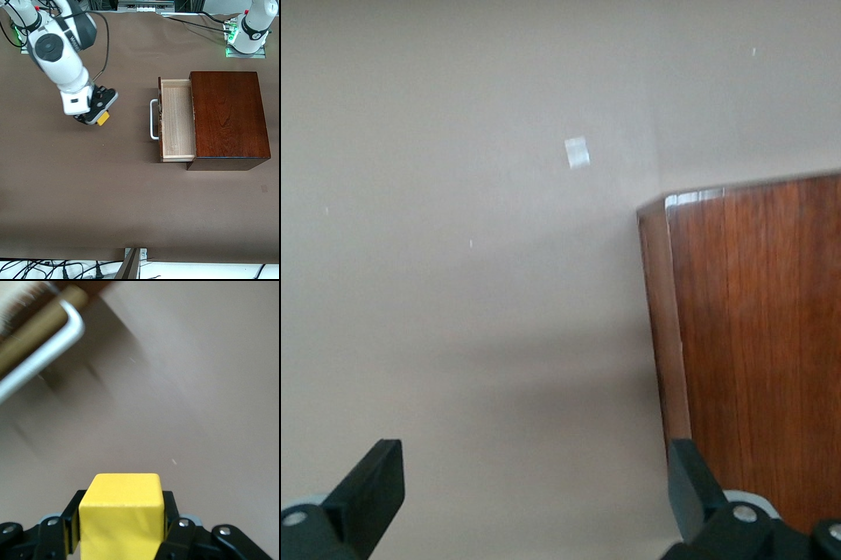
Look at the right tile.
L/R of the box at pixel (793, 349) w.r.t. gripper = right
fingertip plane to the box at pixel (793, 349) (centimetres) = 17
